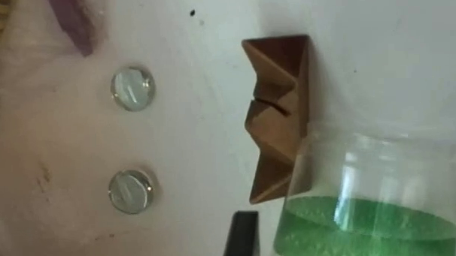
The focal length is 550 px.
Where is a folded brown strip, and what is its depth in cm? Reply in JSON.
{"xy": [281, 115], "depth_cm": 20.4}
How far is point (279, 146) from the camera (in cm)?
20.7
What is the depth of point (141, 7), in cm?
22.0
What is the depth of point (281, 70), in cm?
20.1
